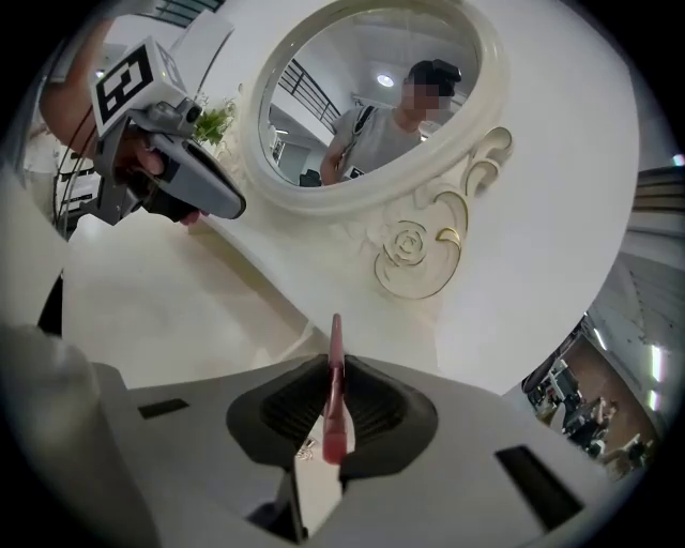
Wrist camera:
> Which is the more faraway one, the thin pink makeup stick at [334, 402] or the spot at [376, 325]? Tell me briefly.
Looks like the spot at [376, 325].
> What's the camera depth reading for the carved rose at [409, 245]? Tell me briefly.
8.6 inches.
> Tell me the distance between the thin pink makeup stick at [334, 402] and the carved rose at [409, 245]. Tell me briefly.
roughly 8.2 inches
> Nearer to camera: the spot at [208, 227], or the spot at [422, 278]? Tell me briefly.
I'd say the spot at [422, 278].
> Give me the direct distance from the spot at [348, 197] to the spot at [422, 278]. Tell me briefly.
About 6.6 inches, straight-line.
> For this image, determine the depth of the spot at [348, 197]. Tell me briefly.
9.2 inches from the camera.
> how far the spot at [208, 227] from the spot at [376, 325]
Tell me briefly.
I'd say 18.3 inches.
